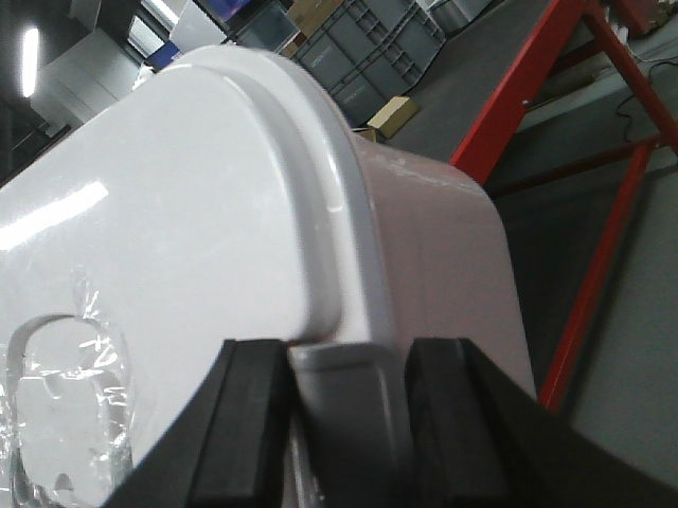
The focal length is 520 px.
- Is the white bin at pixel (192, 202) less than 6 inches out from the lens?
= Yes.
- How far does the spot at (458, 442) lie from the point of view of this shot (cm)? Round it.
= 8
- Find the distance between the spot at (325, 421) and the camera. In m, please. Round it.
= 0.10
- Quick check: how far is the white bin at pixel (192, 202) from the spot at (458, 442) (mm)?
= 79
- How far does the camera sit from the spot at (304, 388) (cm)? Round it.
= 10
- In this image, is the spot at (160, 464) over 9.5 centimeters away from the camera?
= No.
